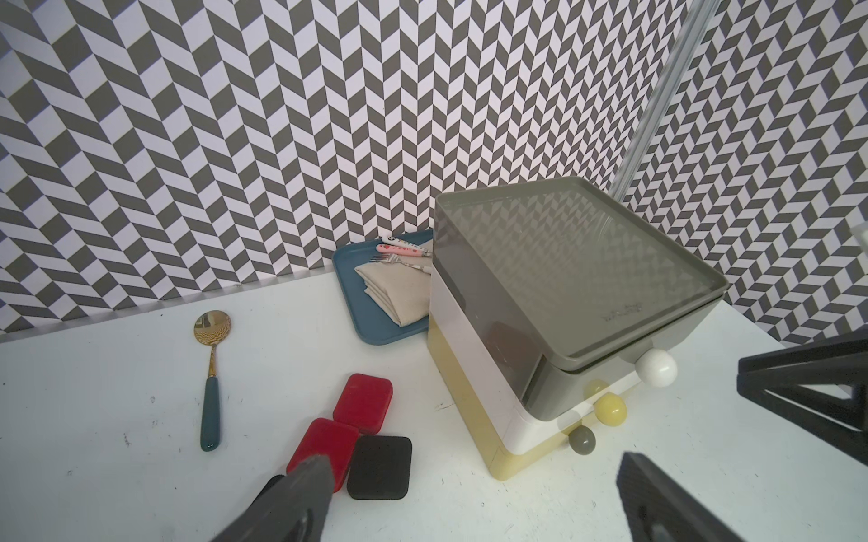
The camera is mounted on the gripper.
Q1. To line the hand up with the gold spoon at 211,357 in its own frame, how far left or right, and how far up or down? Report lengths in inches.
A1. left 12.4 in and down 6.4 in

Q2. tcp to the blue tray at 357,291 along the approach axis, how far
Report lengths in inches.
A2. ~14.6 in

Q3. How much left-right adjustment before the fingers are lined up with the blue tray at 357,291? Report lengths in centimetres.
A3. left 15.9 cm

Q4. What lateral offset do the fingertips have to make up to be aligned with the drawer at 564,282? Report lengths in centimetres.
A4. right 8.8 cm

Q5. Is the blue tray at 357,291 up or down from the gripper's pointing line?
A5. down

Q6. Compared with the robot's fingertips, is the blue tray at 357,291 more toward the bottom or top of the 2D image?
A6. top

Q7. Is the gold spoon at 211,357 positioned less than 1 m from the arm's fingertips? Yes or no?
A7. yes

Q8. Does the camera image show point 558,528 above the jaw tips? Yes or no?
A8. no

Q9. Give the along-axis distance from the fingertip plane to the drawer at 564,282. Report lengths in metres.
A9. ~0.159 m

